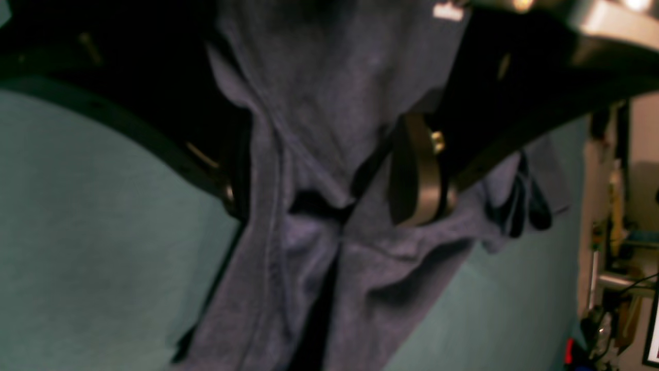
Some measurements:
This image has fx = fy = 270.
depth at the teal cloth @ (97, 231) (cm)	8.1
depth at the spot at (170, 287) (cm)	9.2
depth at the spot at (31, 177) (cm)	7.2
depth at the spot at (203, 221) (cm)	9.9
depth at the spot at (180, 282) (cm)	9.4
